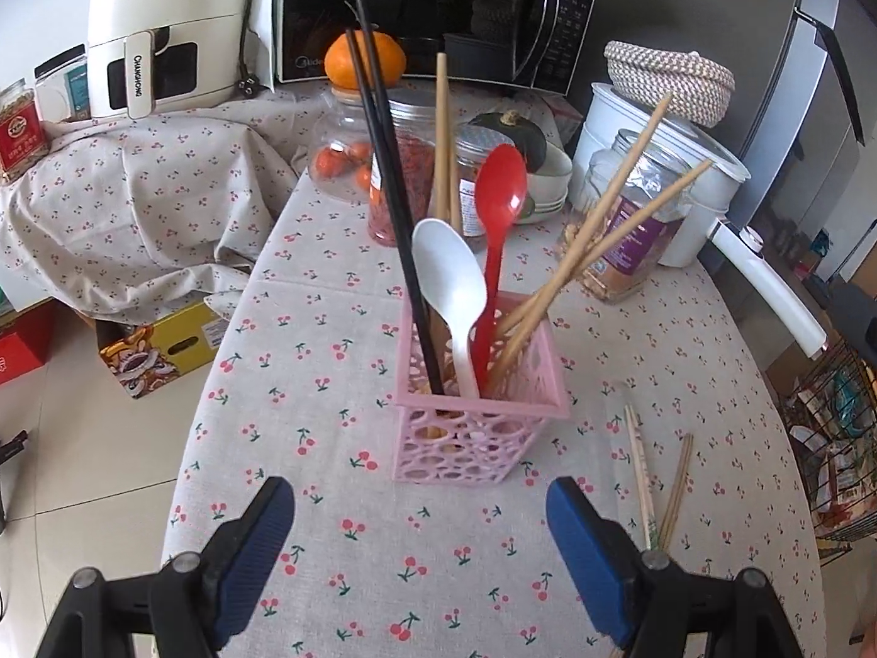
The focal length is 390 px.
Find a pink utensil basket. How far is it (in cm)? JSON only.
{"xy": [451, 439], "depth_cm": 18.8}
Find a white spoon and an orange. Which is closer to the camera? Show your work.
White spoon: at (451, 277), depth: about 17.3 cm
Orange: at (339, 67), depth: about 28.0 cm
Compare the depths: 17.3 < 28.0
Closer: white spoon
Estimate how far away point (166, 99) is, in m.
0.314
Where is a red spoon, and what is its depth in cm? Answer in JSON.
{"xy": [499, 189], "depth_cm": 17.2}
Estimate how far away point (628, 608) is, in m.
0.061
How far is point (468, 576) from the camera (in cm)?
20.6
